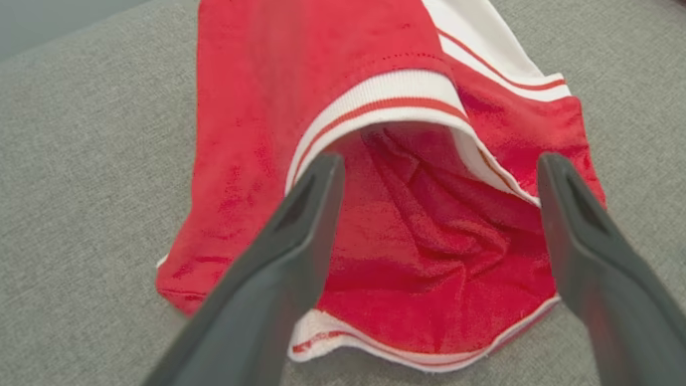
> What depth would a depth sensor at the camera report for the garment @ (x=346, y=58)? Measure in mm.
around 159mm
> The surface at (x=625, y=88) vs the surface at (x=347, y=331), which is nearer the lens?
the surface at (x=347, y=331)
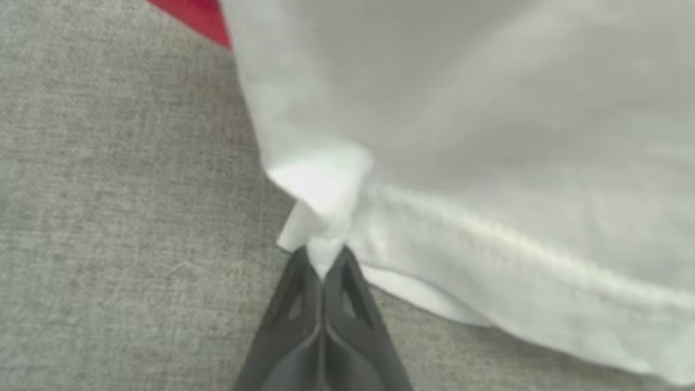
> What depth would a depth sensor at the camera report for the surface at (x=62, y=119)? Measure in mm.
around 103mm
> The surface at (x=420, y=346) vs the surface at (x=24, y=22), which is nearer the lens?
the surface at (x=420, y=346)
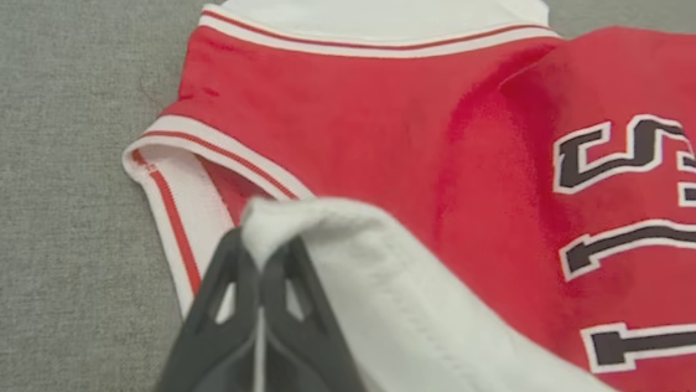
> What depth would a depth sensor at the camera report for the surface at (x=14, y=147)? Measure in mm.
around 194mm
